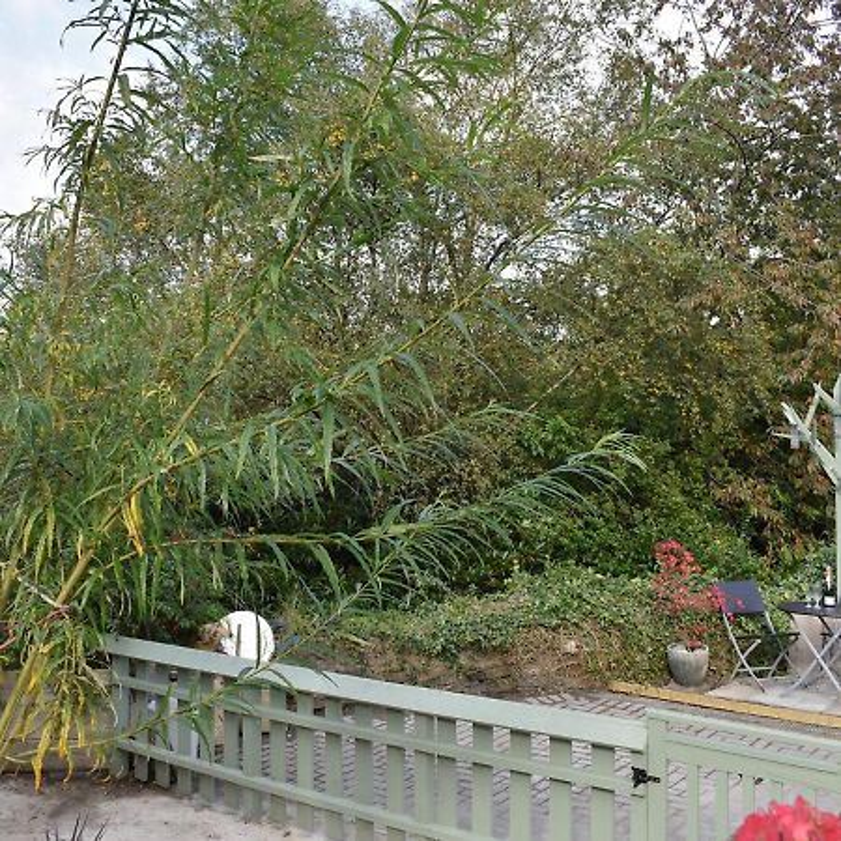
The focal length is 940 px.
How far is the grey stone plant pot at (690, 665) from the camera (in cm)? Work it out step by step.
Opposite edges: (683, 643), (683, 686)
Real size ≈ 29.5 cm
Size in pixels = 686 − 643 = 43 px
Distance = focal length × real size ÷ size in pixels = 940 × 29.5 ÷ 43 = 644.9 cm
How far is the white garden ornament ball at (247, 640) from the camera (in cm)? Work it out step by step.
Opposite edges: (219, 637), (274, 637)
Real size ≈ 27.9 cm
Size in pixels = 274 − 219 = 55 px
Distance = focal length × real size ÷ size in pixels = 940 × 27.9 ÷ 55 = 476.8 cm
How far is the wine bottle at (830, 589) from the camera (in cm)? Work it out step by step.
Opposite edges: (830, 565), (827, 607)
Real size ≈ 28.0 cm
Size in pixels = √((830 − 827)² + (607 − 565)²) = 42 px
Distance = focal length × real size ÷ size in pixels = 940 × 28.0 ÷ 42 = 626.7 cm
